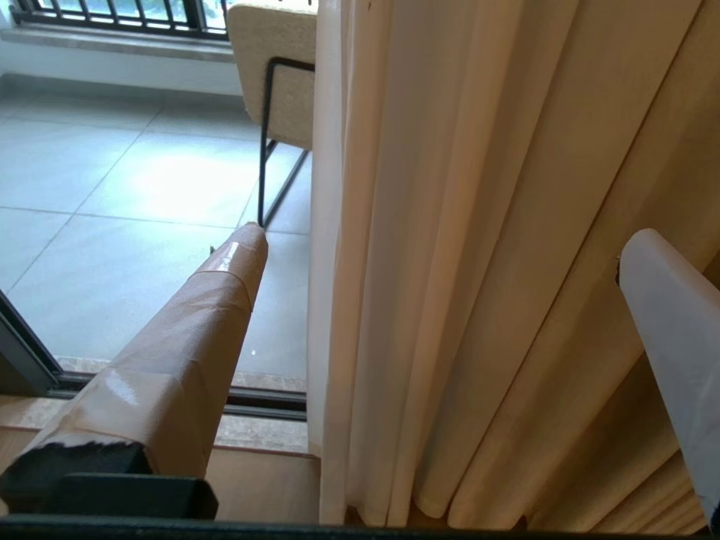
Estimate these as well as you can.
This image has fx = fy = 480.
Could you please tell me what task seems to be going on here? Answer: The gripper seems to be about to grasp the curtain, perhaps to open or close it.
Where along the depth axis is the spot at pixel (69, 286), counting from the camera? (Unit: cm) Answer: The distance from the camera to the spot at pixel (69, 286) comes out to 157cm.
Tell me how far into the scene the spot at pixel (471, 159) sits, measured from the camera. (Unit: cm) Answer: From the lens, the spot at pixel (471, 159) is about 38cm away.
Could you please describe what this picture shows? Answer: Two tape-wrapped gripper fingers reach toward a long curtain beside an open doorway, with a tiled floor, a chair and a railing beyond it.
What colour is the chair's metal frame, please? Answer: Black
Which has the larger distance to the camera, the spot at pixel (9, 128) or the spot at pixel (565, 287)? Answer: Looking at the spot at pixel (9, 128) and the spot at pixel (565, 287), the one further back is the spot at pixel (9, 128).
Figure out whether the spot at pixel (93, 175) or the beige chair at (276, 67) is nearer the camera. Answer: In this photo, of the beige chair at (276, 67) and the spot at pixel (93, 175), the one closer to the camera is the beige chair at (276, 67).
